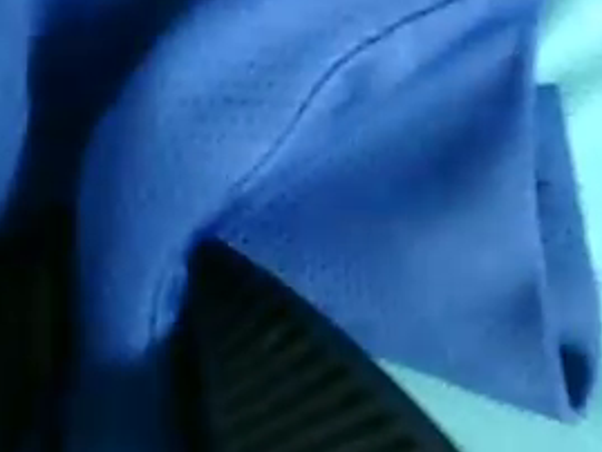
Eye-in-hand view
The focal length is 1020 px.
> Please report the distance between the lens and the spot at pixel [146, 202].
The spot at pixel [146, 202] has a depth from the camera of 4.6 inches.
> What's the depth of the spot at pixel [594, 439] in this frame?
From where the picture was taken, the spot at pixel [594, 439] is about 7.1 inches away.
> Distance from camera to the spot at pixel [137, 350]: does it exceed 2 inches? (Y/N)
Y.
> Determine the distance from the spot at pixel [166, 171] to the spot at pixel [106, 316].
The direct distance between the spot at pixel [166, 171] and the spot at pixel [106, 316] works out to 0.8 inches.
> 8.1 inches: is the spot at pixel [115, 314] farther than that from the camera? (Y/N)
N.
